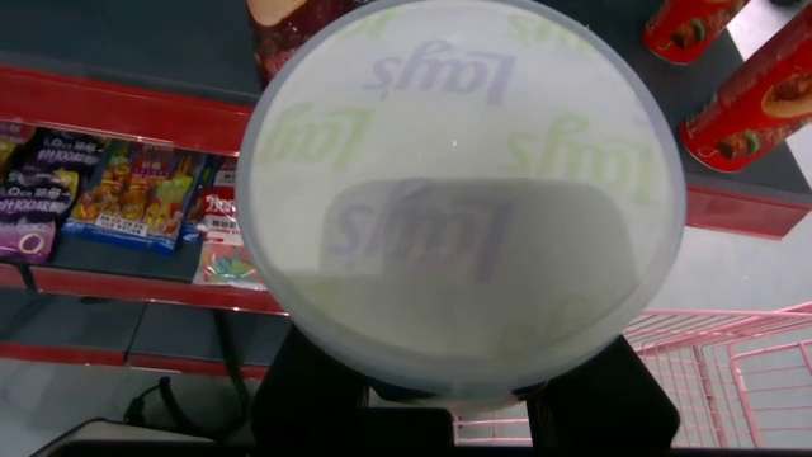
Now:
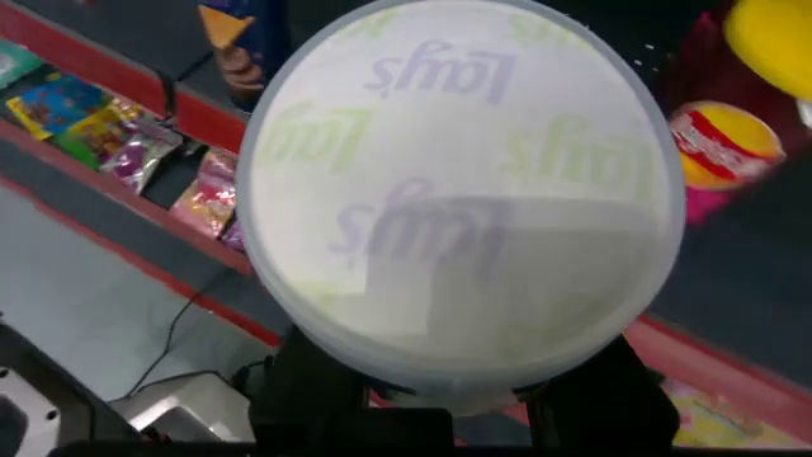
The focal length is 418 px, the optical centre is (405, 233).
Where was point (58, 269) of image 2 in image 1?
out of view
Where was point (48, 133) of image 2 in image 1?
out of view
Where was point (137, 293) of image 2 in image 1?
out of view
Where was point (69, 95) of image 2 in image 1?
out of view
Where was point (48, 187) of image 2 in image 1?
out of view
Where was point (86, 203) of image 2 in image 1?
out of view
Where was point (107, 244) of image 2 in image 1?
out of view
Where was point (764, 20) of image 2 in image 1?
out of view
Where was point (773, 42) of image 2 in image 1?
out of view
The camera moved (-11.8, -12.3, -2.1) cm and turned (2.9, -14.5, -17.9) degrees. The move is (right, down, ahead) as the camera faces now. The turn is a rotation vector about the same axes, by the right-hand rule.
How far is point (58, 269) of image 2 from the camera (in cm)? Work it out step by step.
In image 1: out of view, so can't triangulate
Depth ≈ 123.5 cm
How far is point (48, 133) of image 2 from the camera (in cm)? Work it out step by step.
In image 1: out of view, so can't triangulate
Depth ≈ 84.2 cm
